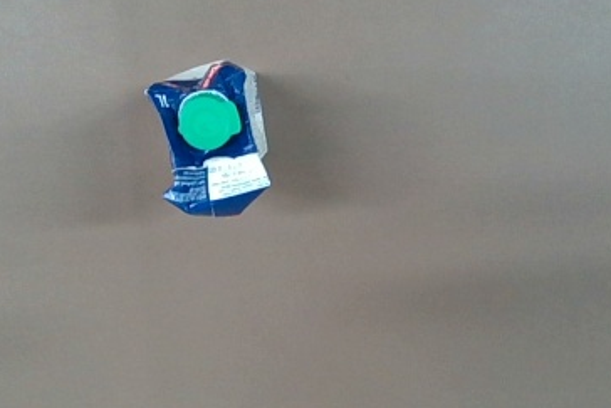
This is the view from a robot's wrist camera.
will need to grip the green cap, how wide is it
about 35 mm
